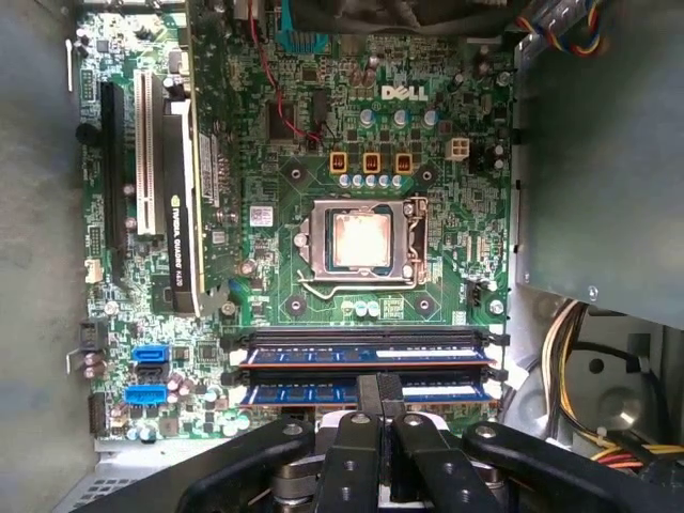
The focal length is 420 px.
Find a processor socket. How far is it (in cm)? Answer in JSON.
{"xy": [350, 239], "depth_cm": 23.9}
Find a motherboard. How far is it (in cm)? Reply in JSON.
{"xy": [291, 182], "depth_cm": 24.1}
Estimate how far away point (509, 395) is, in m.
0.25
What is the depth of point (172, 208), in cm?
17.0
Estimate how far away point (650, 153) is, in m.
0.15
